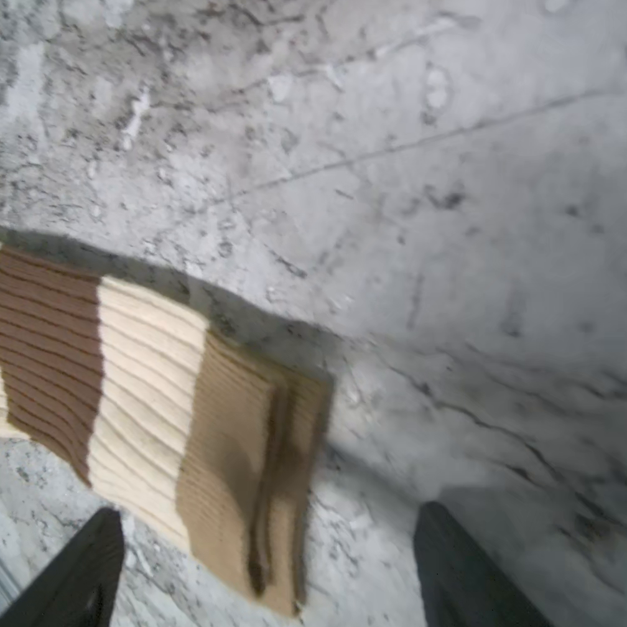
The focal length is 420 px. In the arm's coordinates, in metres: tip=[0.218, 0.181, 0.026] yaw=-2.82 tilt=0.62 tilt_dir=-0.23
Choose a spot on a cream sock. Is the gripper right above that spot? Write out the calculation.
Cream sock: at (141, 355)
Going straight down, the gripper lands at: (304, 497)
Offset right in the image: about -0.053 m
Offset up in the image: about 0.028 m
Image right, in the arm's axes = (cos(yaw), sin(yaw)) = (cos(-2.82), sin(-2.82)) = (-0.949, -0.316)
Image up, in the arm's axes = (-sin(yaw), cos(yaw)) = (0.316, -0.949)
Move = offset right * image right + offset up * image up = -0.053 * (-0.949, -0.316) + 0.028 * (0.316, -0.949) = (0.059, -0.010) m
Goal = tip + move = (0.218, 0.181) + (0.059, -0.010) = (0.277, 0.171) m
Length of the move = sqrt(0.059^2 + (-0.010)^2) = 0.060 m
Lined up (within 0.02 m)? 0.060 >= 0.02, so no
